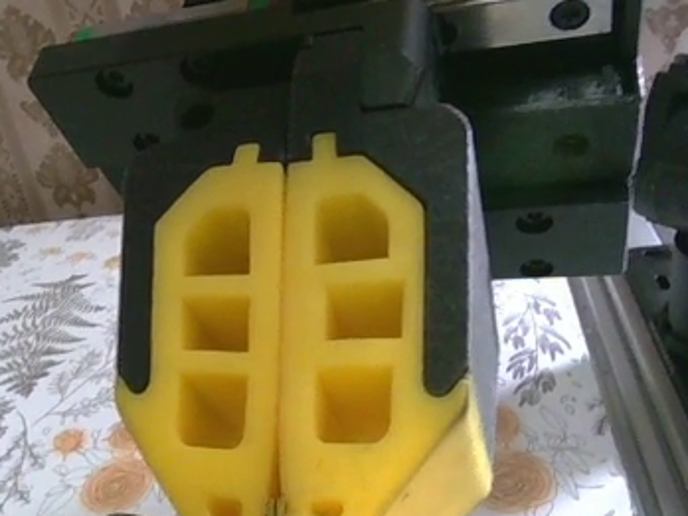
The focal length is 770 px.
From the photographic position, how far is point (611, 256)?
15.2cm

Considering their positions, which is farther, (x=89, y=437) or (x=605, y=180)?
(x=89, y=437)

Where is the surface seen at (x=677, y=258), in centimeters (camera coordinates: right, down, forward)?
(16.6, 0.0, 40.4)

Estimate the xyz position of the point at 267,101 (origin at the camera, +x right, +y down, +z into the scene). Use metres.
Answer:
(-0.012, -0.025, 0.123)

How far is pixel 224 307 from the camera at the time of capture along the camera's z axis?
10.9 cm

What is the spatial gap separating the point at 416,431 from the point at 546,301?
415 mm

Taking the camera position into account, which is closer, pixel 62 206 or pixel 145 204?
pixel 145 204

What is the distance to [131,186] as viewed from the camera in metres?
0.118

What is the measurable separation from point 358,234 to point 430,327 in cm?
2.0

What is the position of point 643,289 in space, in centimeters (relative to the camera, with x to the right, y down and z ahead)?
(17.7, 1.9, 47.7)

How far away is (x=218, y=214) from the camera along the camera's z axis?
113 millimetres

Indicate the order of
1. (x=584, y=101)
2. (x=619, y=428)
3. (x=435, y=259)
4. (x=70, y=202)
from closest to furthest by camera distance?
(x=435, y=259) < (x=584, y=101) < (x=619, y=428) < (x=70, y=202)

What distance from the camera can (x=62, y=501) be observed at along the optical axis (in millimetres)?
395

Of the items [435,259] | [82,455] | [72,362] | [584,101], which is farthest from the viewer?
[72,362]

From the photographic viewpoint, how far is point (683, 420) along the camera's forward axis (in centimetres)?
39.2

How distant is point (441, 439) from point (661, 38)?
2.042ft

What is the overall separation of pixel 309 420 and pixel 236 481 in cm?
1.3

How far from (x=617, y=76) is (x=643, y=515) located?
0.895 ft

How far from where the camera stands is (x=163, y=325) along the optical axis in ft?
0.358

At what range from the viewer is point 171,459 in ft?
0.339

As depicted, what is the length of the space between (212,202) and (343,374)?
0.032 metres

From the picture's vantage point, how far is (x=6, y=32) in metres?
0.689

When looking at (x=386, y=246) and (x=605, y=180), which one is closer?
(x=386, y=246)
